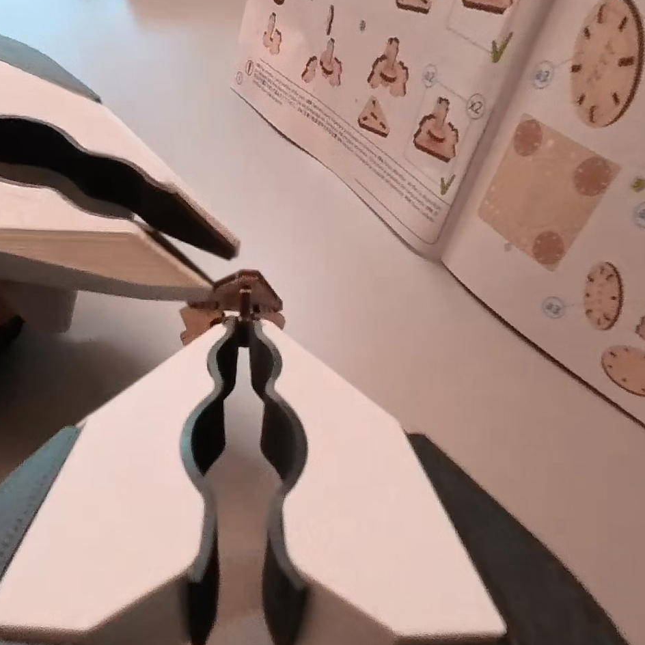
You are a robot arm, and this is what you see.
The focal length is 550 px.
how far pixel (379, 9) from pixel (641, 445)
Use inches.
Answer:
7.4 in
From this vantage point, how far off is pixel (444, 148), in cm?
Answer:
22.2 cm
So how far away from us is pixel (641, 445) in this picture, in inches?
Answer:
7.4 in
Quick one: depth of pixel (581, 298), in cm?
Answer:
19.5 cm
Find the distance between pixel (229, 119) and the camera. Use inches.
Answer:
12.4 in
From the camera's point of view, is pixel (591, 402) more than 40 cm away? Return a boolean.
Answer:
false
